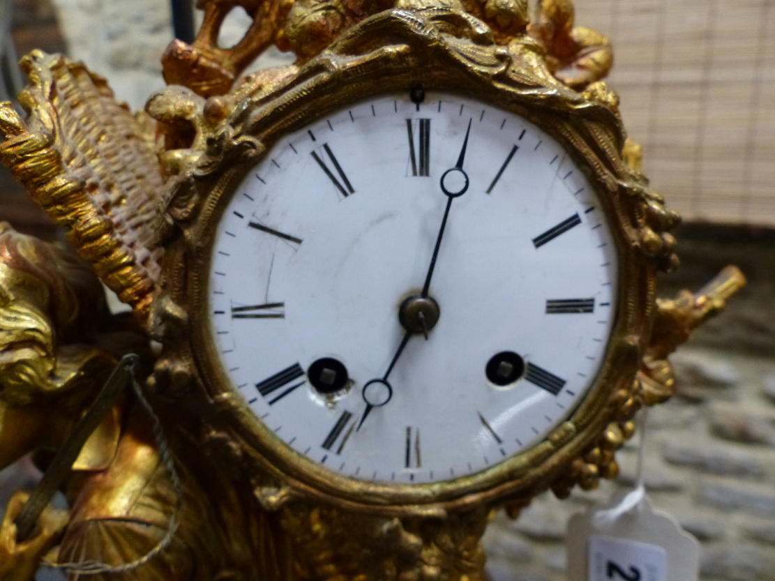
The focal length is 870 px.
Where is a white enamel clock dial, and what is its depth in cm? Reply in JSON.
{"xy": [378, 258], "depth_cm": 19.6}
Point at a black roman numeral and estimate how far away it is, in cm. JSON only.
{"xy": [420, 147], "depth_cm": 19.4}
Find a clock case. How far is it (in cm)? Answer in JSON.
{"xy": [333, 89], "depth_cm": 19.0}
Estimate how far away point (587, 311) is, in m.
0.20
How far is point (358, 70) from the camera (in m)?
0.19
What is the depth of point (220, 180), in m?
0.19
